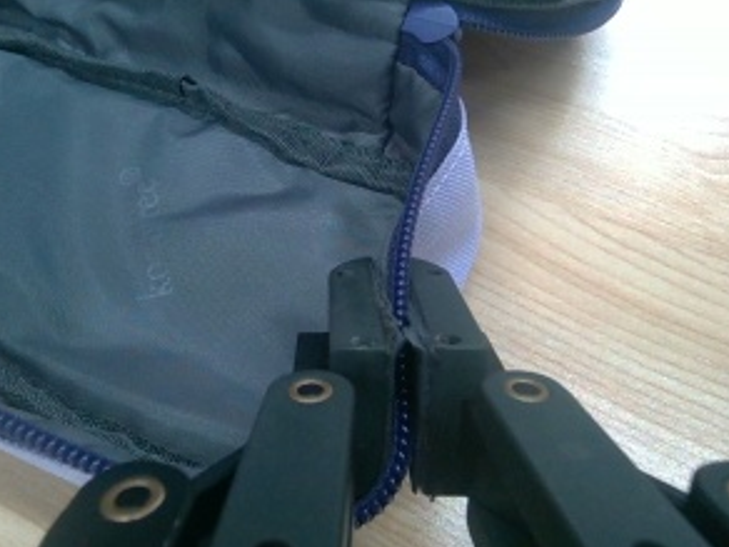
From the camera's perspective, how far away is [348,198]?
5.03 inches

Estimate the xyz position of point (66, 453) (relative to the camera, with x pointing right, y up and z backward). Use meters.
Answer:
(-0.051, -0.031, -0.090)

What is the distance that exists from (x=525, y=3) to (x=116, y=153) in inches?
4.33

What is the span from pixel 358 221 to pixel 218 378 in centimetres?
4.7

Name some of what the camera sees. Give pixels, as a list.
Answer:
- zipper (420, 198)

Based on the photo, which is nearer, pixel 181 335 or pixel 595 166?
pixel 181 335

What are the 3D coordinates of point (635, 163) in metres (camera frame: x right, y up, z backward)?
(0.076, 0.031, -0.155)

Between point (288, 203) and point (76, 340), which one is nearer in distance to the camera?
point (76, 340)

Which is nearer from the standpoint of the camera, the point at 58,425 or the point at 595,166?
the point at 58,425

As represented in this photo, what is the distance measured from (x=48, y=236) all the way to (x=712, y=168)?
6.89 inches

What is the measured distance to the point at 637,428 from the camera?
11.7cm

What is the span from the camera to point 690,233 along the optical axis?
0.143 meters

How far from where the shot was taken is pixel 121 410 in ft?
0.308

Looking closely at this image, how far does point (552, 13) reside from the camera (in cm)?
12.7

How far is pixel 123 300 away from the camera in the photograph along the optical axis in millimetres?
109

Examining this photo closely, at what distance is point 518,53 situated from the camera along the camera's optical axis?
18.0 cm

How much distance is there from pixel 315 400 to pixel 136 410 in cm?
4.3

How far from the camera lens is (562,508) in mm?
52
